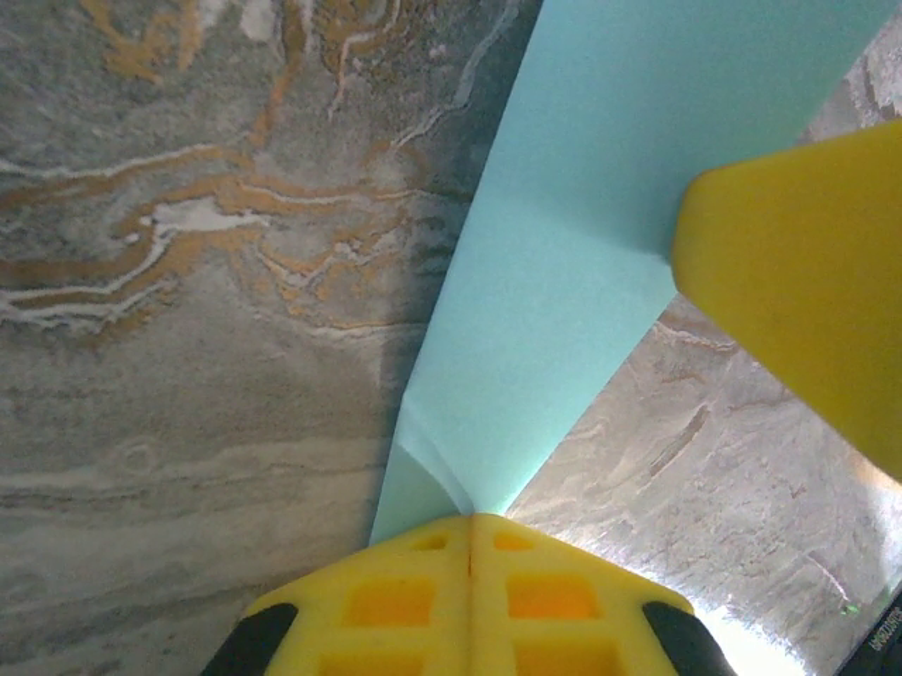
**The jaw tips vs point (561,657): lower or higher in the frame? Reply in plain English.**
In the frame, the jaw tips appear higher than point (561,657).

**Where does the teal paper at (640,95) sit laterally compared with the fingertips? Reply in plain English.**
Best guess: 24 mm right.

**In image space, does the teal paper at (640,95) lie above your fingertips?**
Yes.

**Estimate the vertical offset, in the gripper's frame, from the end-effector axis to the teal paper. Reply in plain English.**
It's 69 mm up.

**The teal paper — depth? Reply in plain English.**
That's 77 mm.

